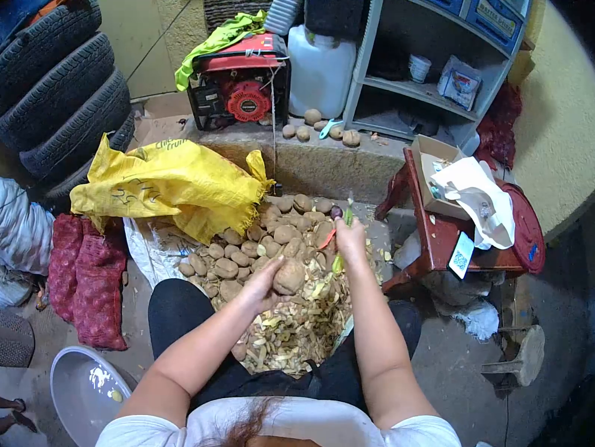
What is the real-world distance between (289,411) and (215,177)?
0.609m

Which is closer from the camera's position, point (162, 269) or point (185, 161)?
point (185, 161)

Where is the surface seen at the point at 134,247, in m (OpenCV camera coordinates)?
(-0.591, 0.085, 0.682)

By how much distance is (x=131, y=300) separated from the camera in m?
0.781

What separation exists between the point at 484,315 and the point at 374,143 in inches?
41.68

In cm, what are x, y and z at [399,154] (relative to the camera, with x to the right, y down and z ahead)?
(42.4, -28.1, 85.2)

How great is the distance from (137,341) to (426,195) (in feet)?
4.008

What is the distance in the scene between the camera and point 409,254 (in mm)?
926

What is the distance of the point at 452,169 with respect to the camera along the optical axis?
0.649 m

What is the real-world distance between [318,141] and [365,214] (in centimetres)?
44.4

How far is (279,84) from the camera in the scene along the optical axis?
2.200ft

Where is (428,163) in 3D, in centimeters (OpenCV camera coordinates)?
(46.7, -21.1, 70.0)

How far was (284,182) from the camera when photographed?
3.336ft

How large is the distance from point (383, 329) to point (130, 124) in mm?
1323

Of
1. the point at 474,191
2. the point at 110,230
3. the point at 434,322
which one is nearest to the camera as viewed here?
the point at 474,191

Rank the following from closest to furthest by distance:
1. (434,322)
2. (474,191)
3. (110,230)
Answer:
(474,191), (110,230), (434,322)

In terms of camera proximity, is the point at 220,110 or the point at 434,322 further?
the point at 434,322

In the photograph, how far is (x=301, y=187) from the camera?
1034 millimetres

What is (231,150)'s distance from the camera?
84.4 centimetres

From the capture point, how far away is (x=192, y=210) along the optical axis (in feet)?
2.538

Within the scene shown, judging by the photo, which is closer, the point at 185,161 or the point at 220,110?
the point at 185,161

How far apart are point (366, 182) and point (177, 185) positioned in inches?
29.84

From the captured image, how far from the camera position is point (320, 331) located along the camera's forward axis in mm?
731
